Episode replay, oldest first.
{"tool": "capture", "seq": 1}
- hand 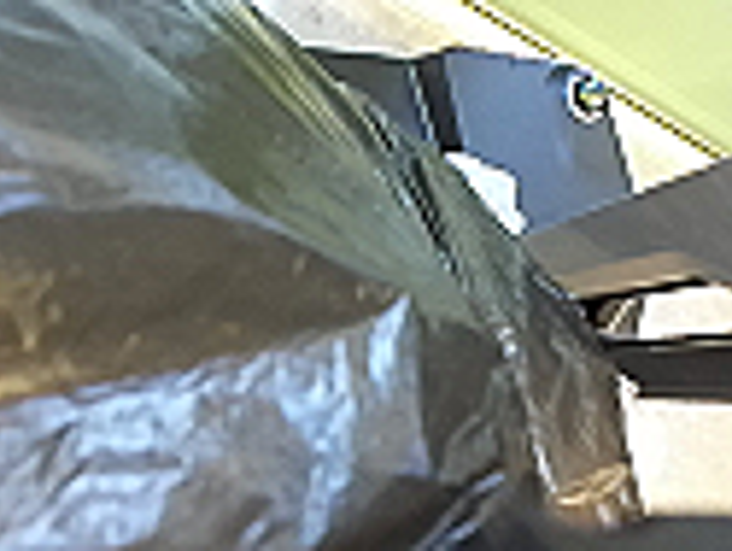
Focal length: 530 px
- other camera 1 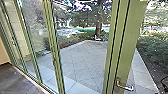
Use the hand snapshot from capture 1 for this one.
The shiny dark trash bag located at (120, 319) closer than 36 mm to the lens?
No.
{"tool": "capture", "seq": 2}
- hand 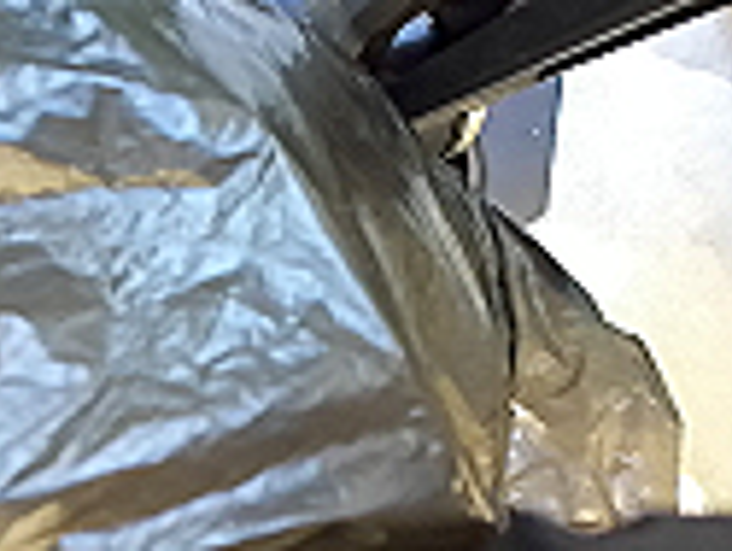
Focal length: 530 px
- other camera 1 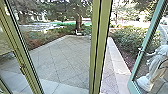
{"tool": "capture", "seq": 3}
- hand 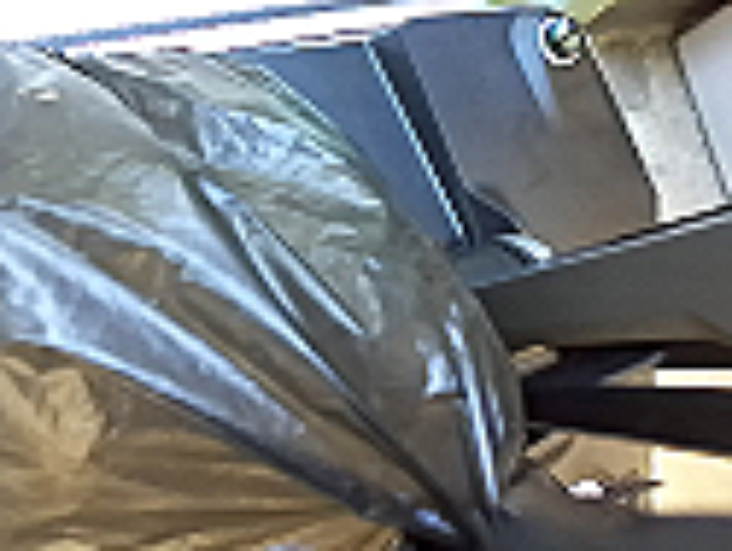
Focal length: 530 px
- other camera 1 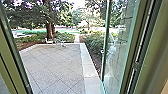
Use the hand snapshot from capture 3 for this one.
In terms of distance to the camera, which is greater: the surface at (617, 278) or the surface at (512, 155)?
surface at (512, 155)
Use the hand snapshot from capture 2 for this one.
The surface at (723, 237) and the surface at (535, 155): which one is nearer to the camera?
surface at (535, 155)
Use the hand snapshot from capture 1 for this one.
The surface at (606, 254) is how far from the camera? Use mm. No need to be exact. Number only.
194
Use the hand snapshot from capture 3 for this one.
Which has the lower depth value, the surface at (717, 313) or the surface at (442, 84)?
surface at (717, 313)
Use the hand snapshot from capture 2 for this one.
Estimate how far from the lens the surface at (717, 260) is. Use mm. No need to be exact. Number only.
1274
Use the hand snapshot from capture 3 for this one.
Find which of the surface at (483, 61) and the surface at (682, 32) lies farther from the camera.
surface at (682, 32)
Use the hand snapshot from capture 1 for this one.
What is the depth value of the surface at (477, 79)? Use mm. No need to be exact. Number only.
575
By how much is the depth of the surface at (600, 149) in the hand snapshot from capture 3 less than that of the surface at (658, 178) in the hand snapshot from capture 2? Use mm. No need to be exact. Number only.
563
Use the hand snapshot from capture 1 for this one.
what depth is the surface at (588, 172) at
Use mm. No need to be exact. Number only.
614
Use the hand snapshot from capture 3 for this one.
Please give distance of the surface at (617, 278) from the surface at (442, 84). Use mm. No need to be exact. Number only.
398
